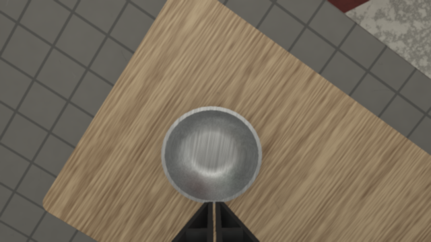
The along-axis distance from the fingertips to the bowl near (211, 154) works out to 5.2 in.
